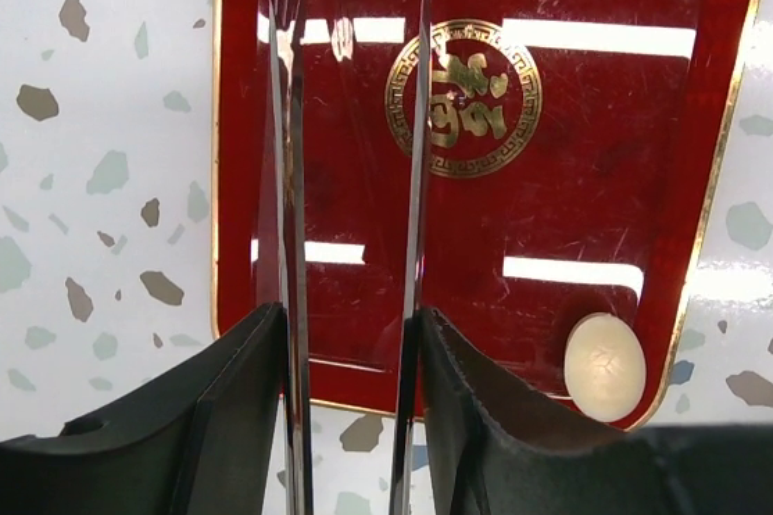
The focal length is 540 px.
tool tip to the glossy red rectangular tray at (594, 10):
12.9 cm
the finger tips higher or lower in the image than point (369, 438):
higher
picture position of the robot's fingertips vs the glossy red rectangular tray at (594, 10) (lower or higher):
lower
